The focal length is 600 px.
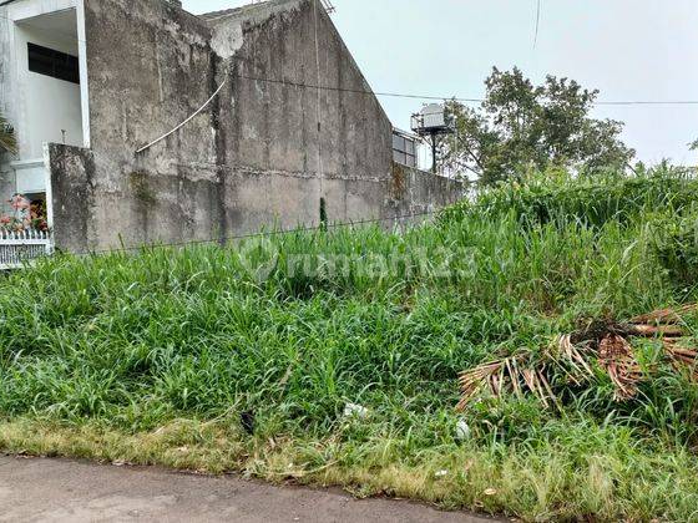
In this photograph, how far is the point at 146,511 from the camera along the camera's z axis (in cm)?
274

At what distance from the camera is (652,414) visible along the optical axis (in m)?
3.08

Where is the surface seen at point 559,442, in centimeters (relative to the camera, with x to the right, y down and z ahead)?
(104, 90, 297)

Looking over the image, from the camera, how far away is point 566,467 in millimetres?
2693

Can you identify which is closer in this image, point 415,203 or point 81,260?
point 81,260

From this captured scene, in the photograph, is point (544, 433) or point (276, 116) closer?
point (544, 433)

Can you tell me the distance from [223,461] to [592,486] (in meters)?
1.83

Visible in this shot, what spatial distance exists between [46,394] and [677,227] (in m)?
4.53

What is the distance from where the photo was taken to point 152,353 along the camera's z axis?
429 cm

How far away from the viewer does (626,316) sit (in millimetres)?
4028

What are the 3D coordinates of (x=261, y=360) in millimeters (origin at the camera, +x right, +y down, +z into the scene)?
(-581, 656, 4001)

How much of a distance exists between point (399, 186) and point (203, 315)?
484 inches

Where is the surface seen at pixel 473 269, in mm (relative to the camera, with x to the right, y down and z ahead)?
(973, 63, 4711)

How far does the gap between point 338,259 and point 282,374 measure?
1613 mm

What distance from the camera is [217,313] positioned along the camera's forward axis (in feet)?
15.4

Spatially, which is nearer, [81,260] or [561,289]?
[561,289]

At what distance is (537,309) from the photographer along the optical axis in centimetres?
439

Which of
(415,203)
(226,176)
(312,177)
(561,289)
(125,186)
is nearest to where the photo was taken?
(561,289)

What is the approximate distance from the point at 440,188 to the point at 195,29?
10.2 meters

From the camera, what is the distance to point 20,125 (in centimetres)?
880

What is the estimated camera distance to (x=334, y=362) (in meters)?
3.87

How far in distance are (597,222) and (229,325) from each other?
378cm

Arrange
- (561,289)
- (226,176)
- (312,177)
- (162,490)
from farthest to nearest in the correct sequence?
(312,177)
(226,176)
(561,289)
(162,490)
